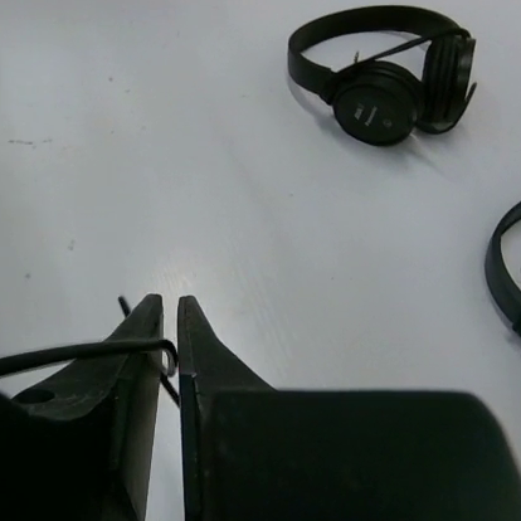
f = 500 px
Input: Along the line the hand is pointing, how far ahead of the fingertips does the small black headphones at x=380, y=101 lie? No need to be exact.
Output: 25cm
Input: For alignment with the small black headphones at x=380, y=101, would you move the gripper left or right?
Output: right
